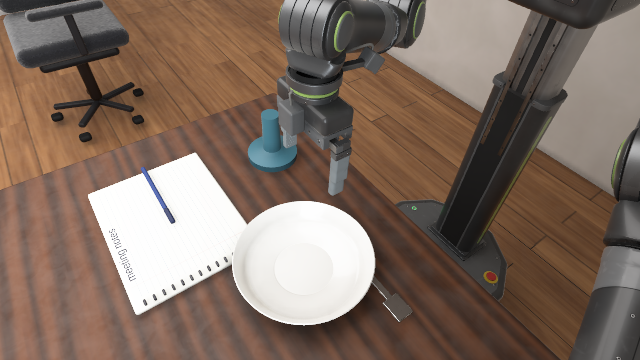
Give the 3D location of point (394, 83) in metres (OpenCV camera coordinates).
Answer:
(0.510, -0.660, 2.649)

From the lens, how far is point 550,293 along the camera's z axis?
5.254 ft

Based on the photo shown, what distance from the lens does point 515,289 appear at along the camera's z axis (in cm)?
160.8

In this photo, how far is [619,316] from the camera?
37.6 cm

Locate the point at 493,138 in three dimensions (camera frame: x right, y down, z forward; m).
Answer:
(0.485, -0.116, 1.082)

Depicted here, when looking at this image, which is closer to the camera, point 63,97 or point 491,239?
point 491,239

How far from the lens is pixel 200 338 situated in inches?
25.52

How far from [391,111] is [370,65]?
1989 millimetres

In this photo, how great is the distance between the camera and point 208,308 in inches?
26.95

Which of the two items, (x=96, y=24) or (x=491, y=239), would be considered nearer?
(x=491, y=239)

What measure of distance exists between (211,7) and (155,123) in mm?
1616

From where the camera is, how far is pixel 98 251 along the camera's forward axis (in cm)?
75.6

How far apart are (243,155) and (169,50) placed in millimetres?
2278

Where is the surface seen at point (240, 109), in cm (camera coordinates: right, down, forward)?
(-22.3, -19.8, 108.5)

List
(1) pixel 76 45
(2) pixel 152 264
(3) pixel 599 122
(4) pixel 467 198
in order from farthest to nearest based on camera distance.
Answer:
(3) pixel 599 122 → (1) pixel 76 45 → (4) pixel 467 198 → (2) pixel 152 264

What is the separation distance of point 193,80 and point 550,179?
223.6 centimetres

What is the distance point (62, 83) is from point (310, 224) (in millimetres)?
2478

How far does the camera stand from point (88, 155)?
2060 millimetres

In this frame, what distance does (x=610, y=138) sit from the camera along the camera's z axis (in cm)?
189.4

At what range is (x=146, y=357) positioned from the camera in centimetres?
62.4

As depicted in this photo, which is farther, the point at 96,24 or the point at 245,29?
the point at 245,29

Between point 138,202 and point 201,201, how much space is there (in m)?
0.133

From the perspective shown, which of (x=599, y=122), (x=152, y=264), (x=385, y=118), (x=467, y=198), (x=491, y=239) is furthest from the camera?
(x=385, y=118)
